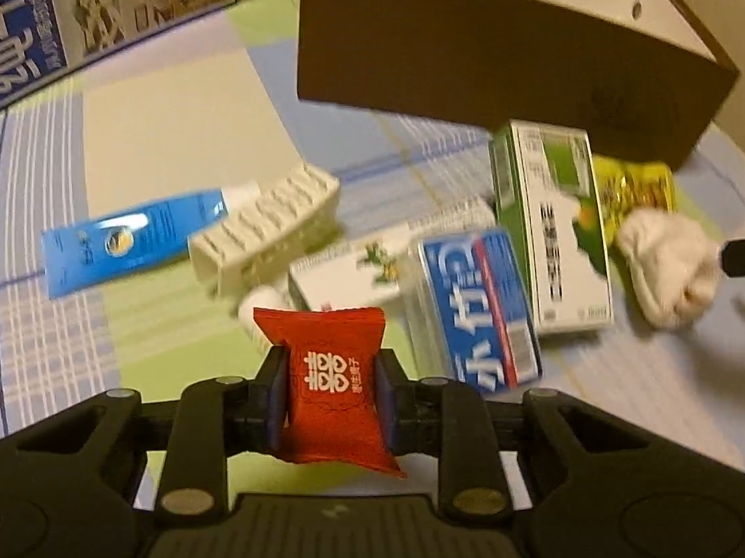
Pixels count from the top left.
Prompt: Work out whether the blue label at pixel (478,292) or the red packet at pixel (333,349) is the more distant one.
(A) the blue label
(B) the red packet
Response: A

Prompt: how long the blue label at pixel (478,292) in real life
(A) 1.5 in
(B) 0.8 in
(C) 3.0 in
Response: C

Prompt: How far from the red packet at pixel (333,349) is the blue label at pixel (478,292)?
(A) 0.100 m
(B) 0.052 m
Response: A

